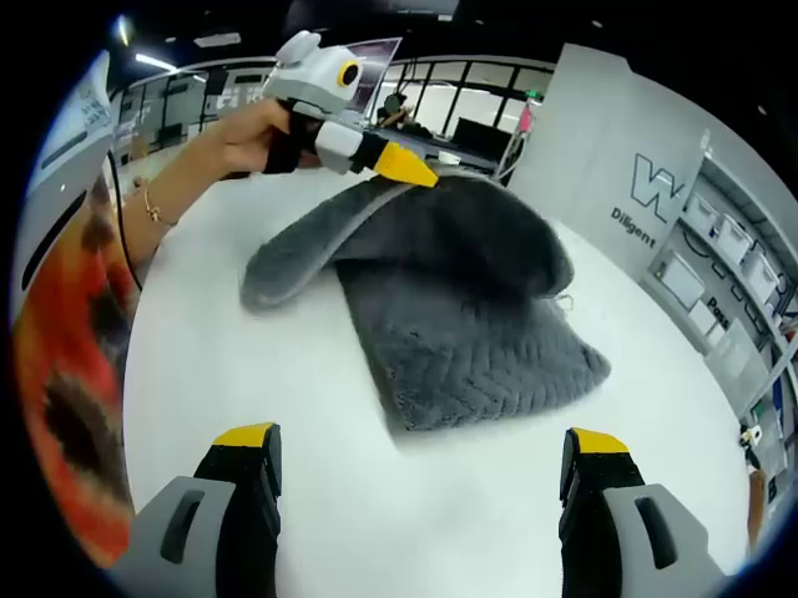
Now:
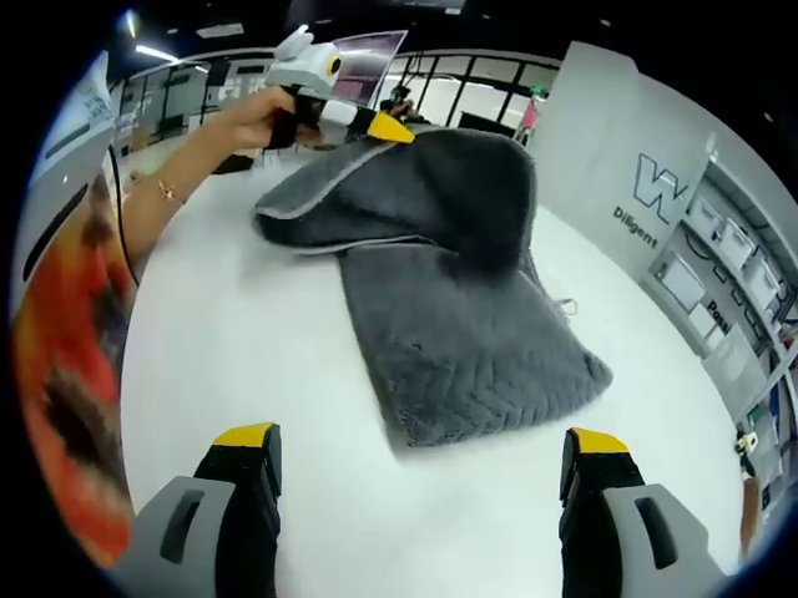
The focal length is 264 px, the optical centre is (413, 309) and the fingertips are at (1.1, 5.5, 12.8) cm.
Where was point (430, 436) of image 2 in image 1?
[428, 420]
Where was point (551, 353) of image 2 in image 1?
[548, 345]
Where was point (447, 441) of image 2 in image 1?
[444, 425]
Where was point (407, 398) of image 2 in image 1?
[404, 383]
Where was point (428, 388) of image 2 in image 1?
[425, 373]
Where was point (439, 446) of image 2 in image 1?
[437, 431]
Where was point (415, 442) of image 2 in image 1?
[413, 426]
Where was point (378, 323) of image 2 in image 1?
[376, 314]
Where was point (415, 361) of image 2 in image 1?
[413, 349]
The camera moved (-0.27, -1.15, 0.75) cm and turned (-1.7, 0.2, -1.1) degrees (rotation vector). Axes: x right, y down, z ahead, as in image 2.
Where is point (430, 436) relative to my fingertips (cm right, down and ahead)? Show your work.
Match in image 1: (428, 420)
Lens distortion: too large to triangulate
Estimated depth ~ 14.7 cm
Right of the camera ~ 1.0 cm
Down from the camera ~ 7.7 cm
From the fingertips = (right, down, depth) - fingertips = (1.0, 7.7, 14.7) - (1.1, 5.5, 12.8) = (-0.1, 2.2, 1.9) cm
Between the fingers? no
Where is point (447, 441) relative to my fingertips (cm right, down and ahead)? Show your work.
Match in image 1: (444, 425)
Lens distortion: too large to triangulate
Estimated depth ~ 15.2 cm
Right of the camera ~ 2.1 cm
Down from the camera ~ 8.4 cm
From the fingertips = (right, down, depth) - fingertips = (2.1, 8.4, 15.2) - (1.1, 5.5, 12.8) = (1.0, 2.9, 2.4) cm
Between the fingers? no
